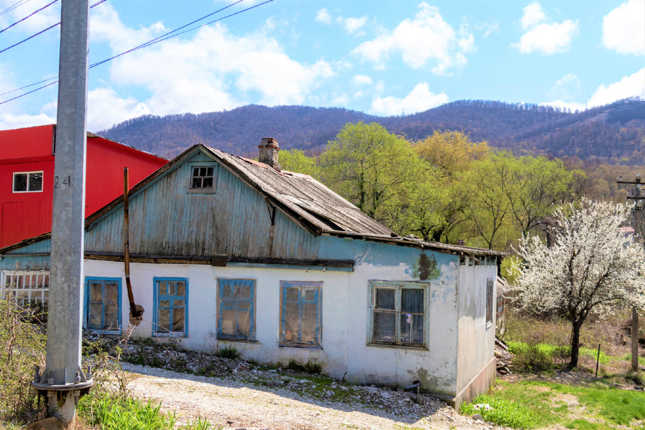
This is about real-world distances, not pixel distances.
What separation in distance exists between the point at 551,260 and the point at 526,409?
32.2 ft

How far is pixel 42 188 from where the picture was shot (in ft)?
63.5

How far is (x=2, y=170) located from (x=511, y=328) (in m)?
24.8

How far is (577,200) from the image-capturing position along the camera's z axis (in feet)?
126

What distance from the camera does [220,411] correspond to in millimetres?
7895

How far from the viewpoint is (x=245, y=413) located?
26.4 feet

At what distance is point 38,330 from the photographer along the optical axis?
27.5 ft

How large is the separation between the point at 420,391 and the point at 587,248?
1263 centimetres

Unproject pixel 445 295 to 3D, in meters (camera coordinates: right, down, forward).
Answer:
(2.82, 1.85, 11.05)

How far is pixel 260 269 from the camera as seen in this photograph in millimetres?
12516

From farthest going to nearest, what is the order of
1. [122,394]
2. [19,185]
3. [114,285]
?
1. [19,185]
2. [114,285]
3. [122,394]

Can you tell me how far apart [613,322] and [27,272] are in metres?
29.3

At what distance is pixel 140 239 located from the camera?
1380 centimetres

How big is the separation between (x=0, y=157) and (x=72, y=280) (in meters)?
17.2

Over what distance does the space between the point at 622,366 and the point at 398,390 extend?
14.3 meters

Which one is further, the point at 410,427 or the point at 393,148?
the point at 393,148

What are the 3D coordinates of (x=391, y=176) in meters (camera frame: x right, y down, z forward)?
(4.90, -2.77, 34.19)

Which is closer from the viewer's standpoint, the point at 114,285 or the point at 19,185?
the point at 114,285

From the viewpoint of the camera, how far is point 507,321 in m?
26.6

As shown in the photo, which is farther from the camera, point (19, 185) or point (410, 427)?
point (19, 185)

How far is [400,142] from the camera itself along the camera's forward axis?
34.3 metres

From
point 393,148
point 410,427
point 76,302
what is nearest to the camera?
point 76,302

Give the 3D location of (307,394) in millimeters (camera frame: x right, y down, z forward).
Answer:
(-315, 3828, 10258)
